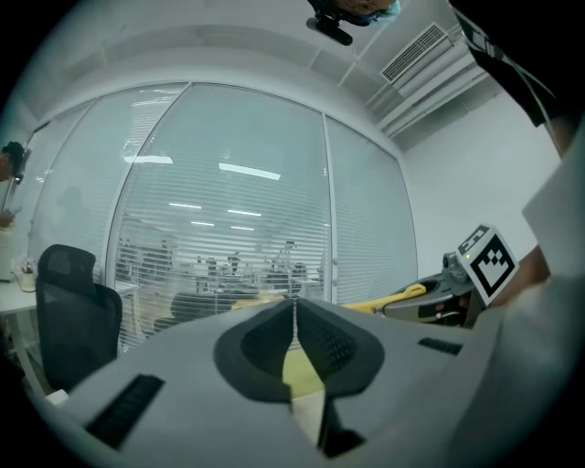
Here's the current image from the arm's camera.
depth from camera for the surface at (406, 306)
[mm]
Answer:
Somewhere near 138 mm.
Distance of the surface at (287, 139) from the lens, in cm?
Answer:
Somewhere near 74.1 cm.
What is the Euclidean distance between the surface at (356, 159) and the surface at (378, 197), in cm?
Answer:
Around 34.3 cm.
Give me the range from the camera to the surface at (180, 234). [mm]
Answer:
It's roughly 467 mm from the lens.
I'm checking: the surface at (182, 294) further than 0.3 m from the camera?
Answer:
Yep
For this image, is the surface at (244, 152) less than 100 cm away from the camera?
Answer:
Yep
